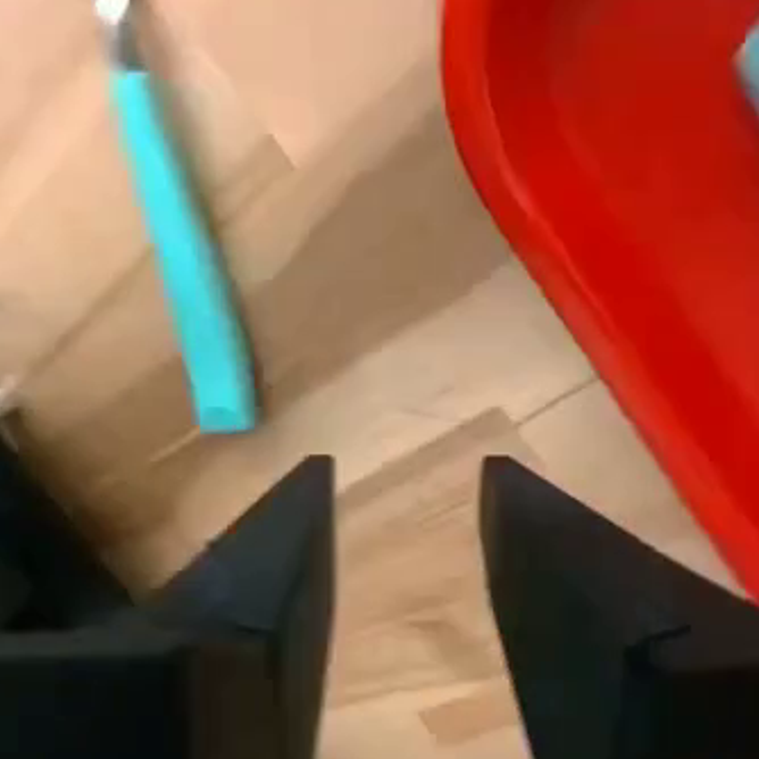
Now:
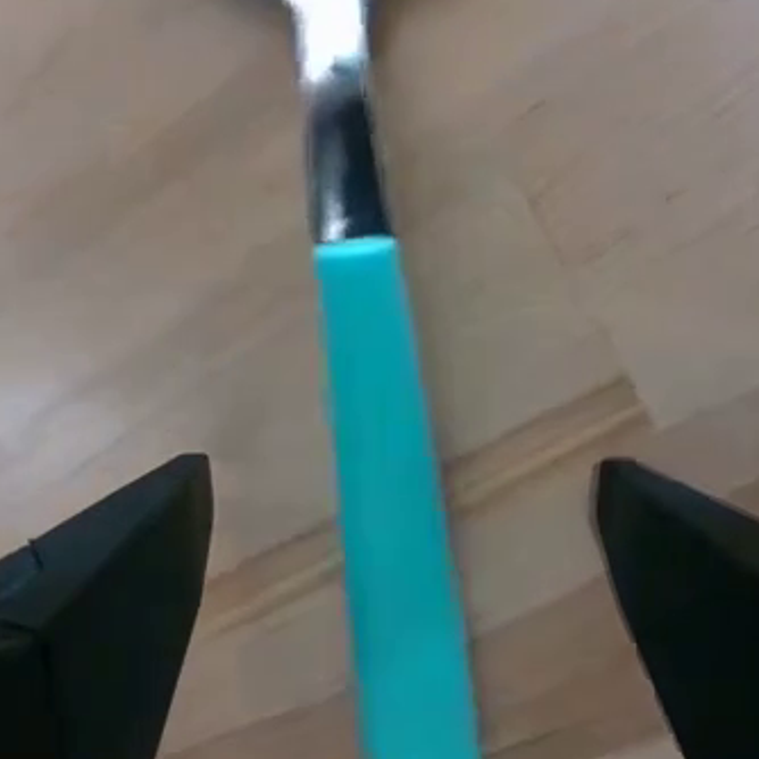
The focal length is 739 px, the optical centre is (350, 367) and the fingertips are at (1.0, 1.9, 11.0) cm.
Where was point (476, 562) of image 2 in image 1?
[234, 253]
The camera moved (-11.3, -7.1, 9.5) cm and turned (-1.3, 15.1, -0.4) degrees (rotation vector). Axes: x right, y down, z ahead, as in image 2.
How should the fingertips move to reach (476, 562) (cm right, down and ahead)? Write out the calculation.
Match in image 1: (234, 253)
Lens distortion: small
With the camera's turn undone = (234, 253) rotated by (1.3, -15.1, 0.4) degrees = (21, 224)
Disparity in x = 21 - 476 = -455 px
Pixels from centre = 21 - 350 = -329 px
Depth = (focal length · move right - pixels from centre · move ahead) / disparity = (739 · (-11.3) - (-329) · 9.5) / (-455) = (-8350.7 - (-3125.5)) / (-455) = -5225.2 / (-455) = 11.5 cm
Right of the camera = (x - centre x) · depth / focal length = (476 - 350) · 11.5 / 739 = 2.0 cm
Down from the camera = (y - centre y) · depth / focal length = (562 - 367) · 11.5 / 739 = 3.0 cm
From the fingertips = (right, down, depth) - fingertips = (2.0, 3.0, 11.5) - (1.0, 1.9, 11.0) = (1.0, 1.1, 0.5) cm
Between the fingers? maybe
